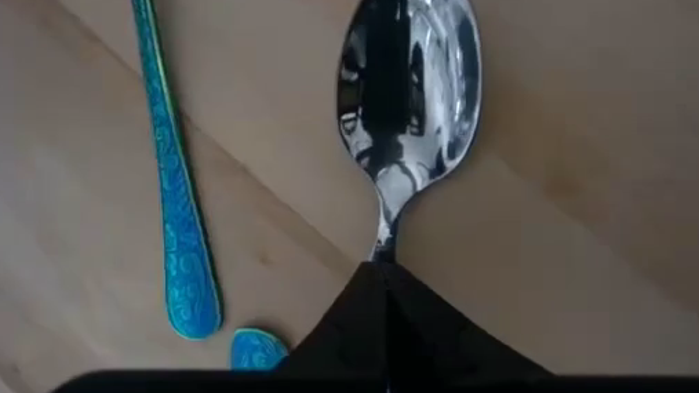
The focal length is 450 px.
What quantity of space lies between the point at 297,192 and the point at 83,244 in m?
0.083

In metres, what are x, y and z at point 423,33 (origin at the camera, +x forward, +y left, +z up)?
(0.106, -0.017, 0.038)

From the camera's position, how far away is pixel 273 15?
125 mm

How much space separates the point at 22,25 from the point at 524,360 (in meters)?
0.179

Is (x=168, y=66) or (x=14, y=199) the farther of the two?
(x=14, y=199)

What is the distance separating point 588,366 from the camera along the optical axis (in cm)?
11.2

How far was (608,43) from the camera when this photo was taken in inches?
4.08

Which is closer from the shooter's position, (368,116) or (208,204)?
(368,116)

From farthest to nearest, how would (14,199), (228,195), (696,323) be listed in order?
(14,199)
(228,195)
(696,323)

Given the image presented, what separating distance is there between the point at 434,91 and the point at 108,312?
0.131m

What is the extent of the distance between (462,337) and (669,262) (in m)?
0.069

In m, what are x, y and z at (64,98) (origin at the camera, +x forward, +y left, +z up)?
(0.148, 0.095, 0.033)

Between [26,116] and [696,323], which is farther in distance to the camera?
[26,116]

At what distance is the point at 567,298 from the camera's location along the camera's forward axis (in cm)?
11.2

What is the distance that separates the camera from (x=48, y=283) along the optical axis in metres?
0.159

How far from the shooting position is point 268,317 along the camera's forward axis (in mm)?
136

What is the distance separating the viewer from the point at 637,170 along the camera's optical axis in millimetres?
104

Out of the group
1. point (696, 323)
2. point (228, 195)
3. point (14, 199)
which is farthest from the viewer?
point (14, 199)

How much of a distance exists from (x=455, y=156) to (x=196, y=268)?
8.6 cm

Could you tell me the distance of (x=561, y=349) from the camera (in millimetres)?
113

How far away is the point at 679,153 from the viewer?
0.334 feet

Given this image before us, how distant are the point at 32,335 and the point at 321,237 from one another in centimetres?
12.4

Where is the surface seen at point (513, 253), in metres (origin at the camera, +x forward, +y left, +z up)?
(0.114, -0.042, -0.015)
